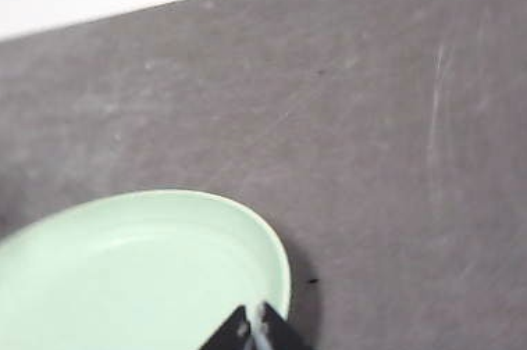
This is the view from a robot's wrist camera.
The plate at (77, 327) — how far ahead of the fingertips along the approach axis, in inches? 6.4
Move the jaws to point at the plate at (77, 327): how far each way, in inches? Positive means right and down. (-3.6, 4.2)
